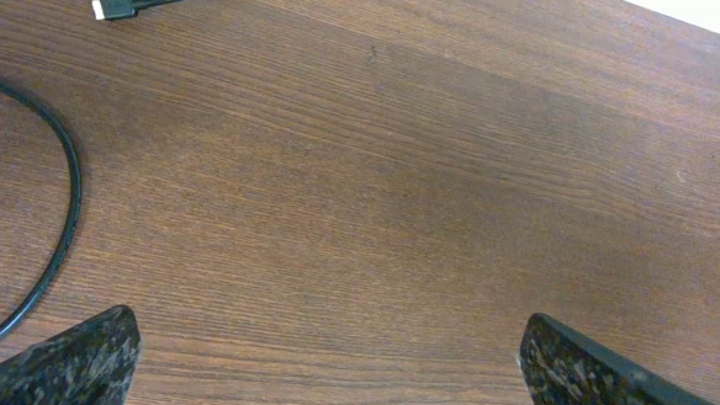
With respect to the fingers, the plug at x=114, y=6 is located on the left.
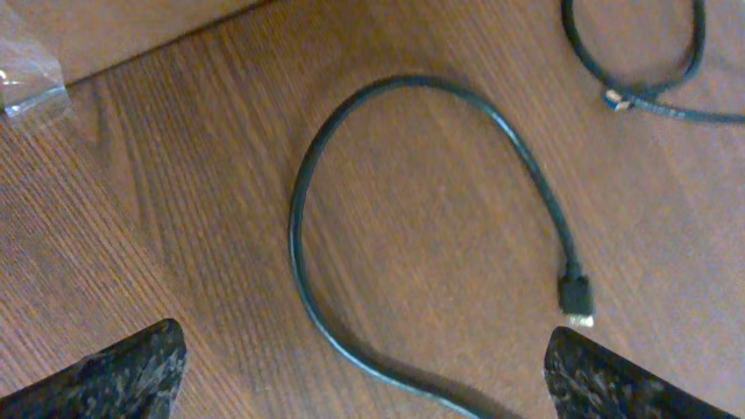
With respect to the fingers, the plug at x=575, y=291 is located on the right.
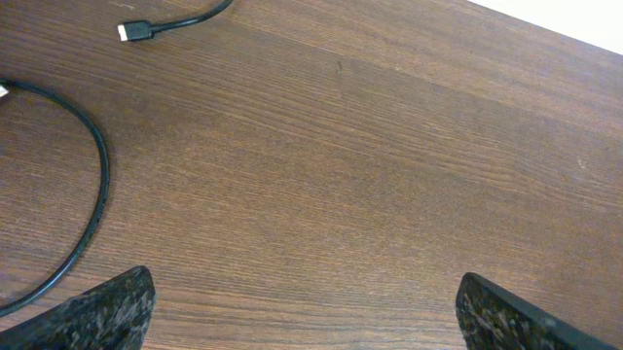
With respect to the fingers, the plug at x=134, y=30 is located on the left.
